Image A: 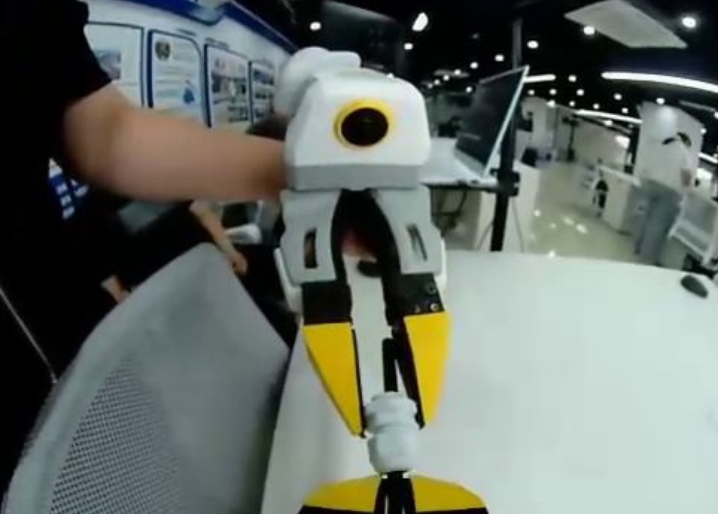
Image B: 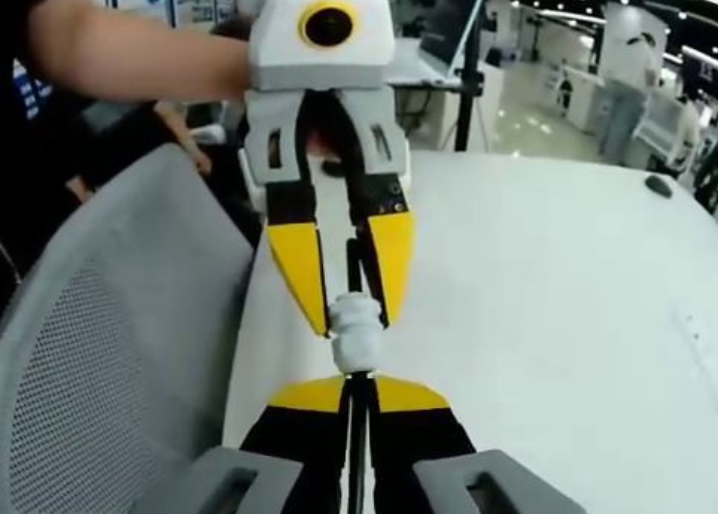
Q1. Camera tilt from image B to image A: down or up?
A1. Up

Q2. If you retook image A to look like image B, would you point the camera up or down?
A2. Down

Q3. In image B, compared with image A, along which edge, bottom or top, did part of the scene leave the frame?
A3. Top

